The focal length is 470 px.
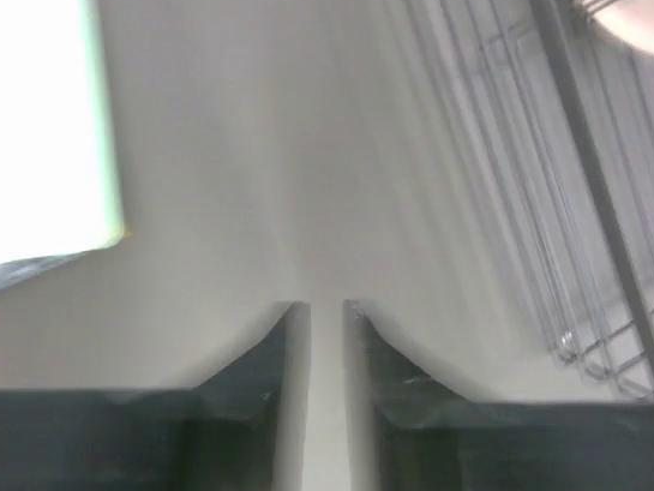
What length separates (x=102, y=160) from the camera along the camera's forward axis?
0.238m

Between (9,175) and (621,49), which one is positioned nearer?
(9,175)

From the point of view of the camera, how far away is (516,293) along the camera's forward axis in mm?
320

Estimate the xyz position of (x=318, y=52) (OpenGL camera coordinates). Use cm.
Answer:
(-0.5, 11.6, -28.3)

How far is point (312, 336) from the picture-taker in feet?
0.921

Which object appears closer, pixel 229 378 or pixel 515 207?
pixel 229 378

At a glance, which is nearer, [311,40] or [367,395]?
[367,395]

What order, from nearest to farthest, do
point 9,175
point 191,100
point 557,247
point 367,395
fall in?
point 367,395 → point 9,175 → point 191,100 → point 557,247

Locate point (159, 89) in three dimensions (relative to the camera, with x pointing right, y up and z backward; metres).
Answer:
(-0.093, 0.086, -0.258)

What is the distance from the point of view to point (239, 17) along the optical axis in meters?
0.271

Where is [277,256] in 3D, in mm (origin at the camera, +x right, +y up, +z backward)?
(-29, -6, -275)

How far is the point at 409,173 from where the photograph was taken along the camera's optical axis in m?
0.299

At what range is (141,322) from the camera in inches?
10.02

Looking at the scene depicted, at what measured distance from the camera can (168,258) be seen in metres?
0.259

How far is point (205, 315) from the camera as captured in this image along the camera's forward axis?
26.4 cm

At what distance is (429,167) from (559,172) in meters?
0.102

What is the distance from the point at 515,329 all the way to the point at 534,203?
0.088 metres

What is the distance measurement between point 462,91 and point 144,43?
0.197m

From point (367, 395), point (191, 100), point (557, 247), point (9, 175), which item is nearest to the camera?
point (367, 395)

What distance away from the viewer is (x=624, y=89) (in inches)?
13.61

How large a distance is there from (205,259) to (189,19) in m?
0.135

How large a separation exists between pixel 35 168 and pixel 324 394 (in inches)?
7.85

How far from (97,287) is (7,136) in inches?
3.39
